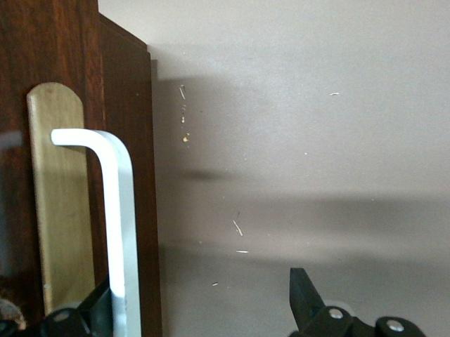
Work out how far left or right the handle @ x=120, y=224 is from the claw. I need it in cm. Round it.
Left: 4 cm.

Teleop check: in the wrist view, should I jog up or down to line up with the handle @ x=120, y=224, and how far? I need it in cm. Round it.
Up: 4 cm.

